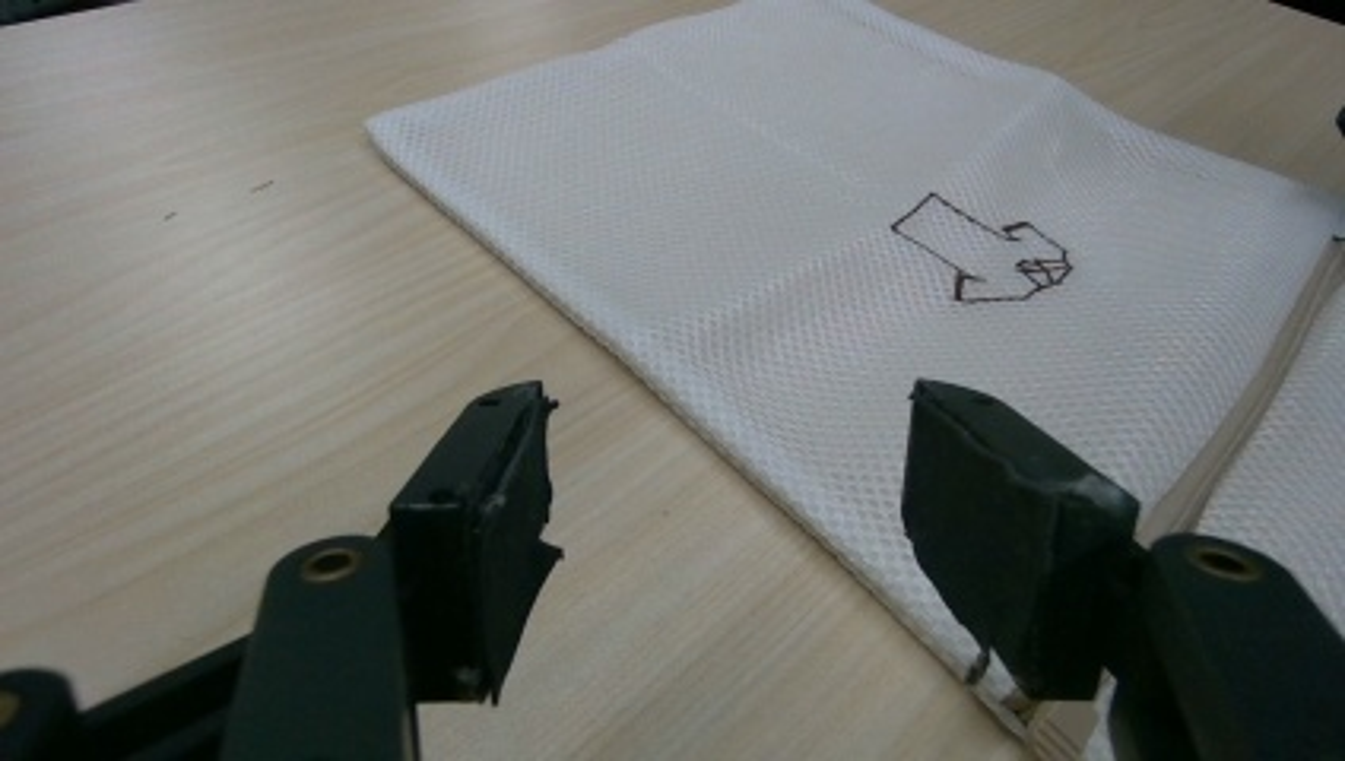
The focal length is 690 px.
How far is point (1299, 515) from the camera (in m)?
0.204
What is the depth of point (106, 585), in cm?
16.4
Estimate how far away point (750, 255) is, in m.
0.263
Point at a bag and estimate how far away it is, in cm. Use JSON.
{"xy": [826, 204], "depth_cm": 28.8}
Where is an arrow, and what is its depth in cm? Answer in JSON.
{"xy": [981, 252], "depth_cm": 27.6}
